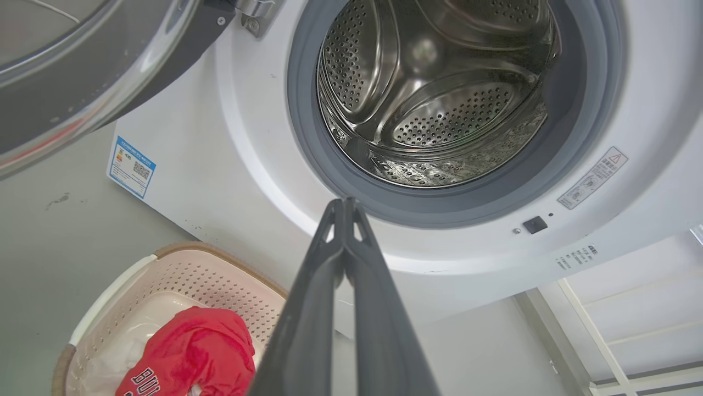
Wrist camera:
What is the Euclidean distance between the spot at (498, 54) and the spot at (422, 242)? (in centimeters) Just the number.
46.4
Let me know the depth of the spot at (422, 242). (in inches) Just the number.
16.4
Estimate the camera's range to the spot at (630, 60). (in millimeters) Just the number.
230
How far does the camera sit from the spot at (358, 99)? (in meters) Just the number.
0.699
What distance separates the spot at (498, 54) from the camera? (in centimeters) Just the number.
58.0
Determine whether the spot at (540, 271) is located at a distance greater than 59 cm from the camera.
no
